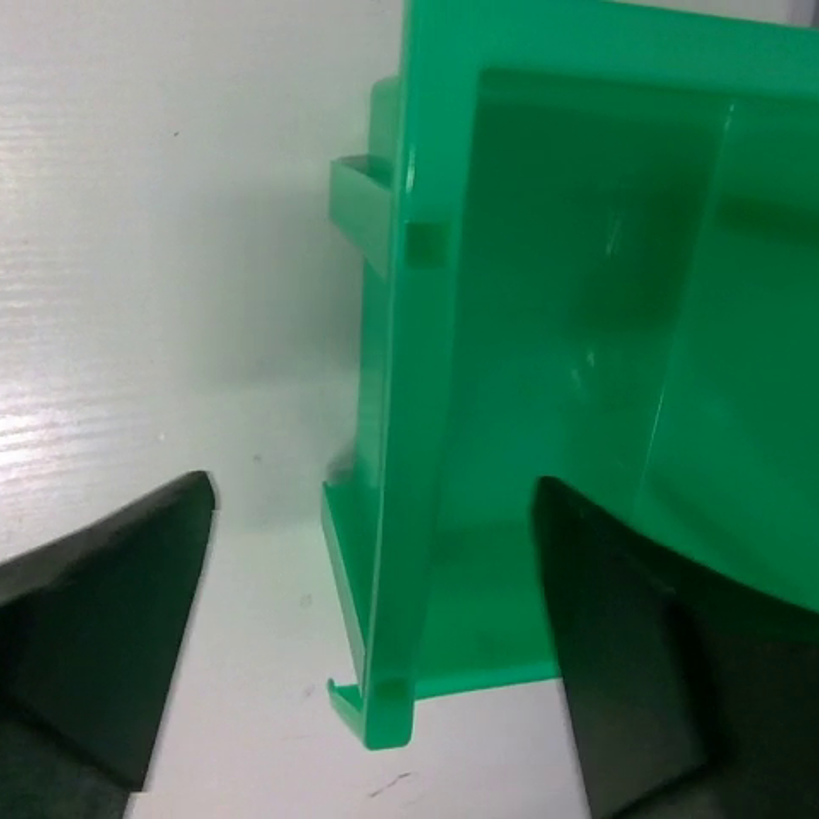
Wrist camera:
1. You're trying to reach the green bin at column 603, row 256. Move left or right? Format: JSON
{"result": "right"}
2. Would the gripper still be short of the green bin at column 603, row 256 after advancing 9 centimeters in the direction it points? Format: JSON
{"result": false}
